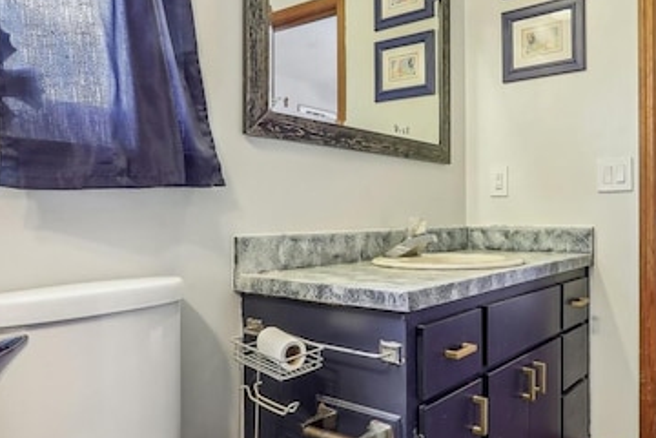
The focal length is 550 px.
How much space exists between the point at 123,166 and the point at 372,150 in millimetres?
851

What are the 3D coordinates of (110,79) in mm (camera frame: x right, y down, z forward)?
(-420, -273, 1156)

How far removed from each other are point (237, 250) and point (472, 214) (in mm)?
1171

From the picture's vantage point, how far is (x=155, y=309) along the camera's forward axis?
3.60ft

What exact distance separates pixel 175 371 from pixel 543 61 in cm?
167

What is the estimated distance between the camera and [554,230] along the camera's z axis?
76.5 inches

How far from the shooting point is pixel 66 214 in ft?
3.78

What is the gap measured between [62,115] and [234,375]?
2.31 ft

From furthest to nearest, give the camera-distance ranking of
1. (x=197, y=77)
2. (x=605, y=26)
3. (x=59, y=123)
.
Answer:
(x=605, y=26)
(x=197, y=77)
(x=59, y=123)

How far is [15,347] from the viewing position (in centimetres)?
94

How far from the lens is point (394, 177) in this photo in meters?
1.89

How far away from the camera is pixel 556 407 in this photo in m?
1.60

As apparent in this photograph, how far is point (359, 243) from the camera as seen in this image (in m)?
1.72

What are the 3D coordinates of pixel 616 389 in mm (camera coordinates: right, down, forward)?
(1028, 608, 1800)

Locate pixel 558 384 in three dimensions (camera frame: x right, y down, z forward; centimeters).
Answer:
(73, 52, 162)

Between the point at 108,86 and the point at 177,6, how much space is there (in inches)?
10.1

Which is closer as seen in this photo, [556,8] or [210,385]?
[210,385]

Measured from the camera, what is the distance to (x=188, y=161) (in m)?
1.28

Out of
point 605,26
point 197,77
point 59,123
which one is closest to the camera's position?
point 59,123

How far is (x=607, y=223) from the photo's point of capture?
183cm

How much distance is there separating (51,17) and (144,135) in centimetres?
26

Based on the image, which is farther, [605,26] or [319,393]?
[605,26]

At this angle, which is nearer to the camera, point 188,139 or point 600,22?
point 188,139
